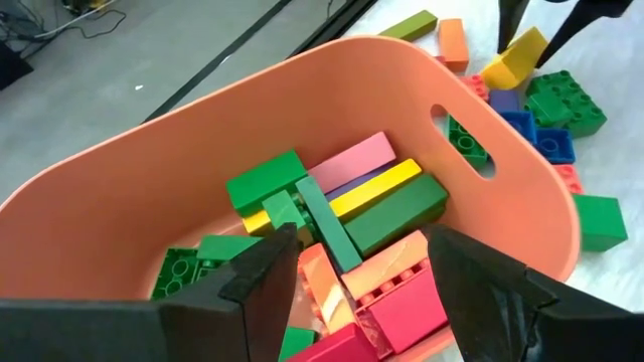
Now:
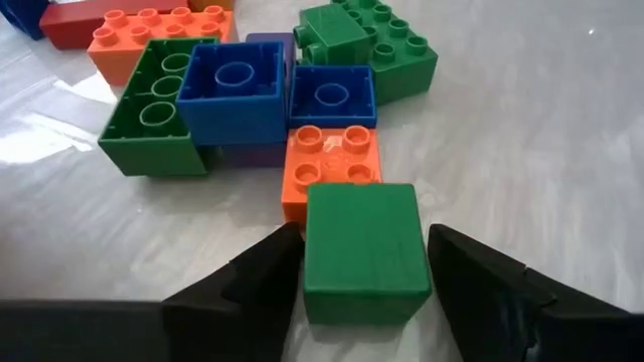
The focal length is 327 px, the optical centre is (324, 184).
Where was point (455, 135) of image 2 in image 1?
[610, 161]
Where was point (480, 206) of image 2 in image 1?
[621, 199]
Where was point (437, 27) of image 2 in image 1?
[604, 87]
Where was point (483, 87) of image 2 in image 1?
[632, 133]
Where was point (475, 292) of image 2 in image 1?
on the gripper
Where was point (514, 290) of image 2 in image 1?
on the gripper
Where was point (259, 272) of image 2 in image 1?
on the gripper
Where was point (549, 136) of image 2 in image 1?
out of view
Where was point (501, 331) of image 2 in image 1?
on the gripper
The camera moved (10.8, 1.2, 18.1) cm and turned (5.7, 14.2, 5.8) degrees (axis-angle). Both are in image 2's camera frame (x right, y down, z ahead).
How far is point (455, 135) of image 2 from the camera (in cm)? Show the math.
Match in image 1: (610, 161)
Lens distortion: small
With the camera's turn undone = (610, 161) rotated by (-5.7, -14.2, -5.8) degrees = (488, 174)
Parallax in y = 174 − 135 = 39 px
Pixels from centre = 174 − 184 = -10 px
Depth = (focal length × move down − pixels from centre × move ahead) ÷ parallax = (327 × 1.2 − (-10) × 18.1) ÷ 39 = (392.4 − (-181)) ÷ 39 = 573.4 ÷ 39 = 14.7 cm
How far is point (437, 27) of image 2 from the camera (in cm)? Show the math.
Match in image 1: (604, 87)
Lens distortion: small
With the camera's turn undone = (604, 87) rotated by (-5.7, -14.2, -5.8) degrees = (474, 114)
Parallax in y = 114 − 27 = 87 px
Pixels from centre = 114 − 184 = -70 px
Depth = (focal length × move down − pixels from centre × move ahead) ÷ parallax = (327 × 1.2 − (-70) × 18.1) ÷ 87 = (392.4 − (-1267)) ÷ 87 = 1659.4 ÷ 87 = 19.1 cm
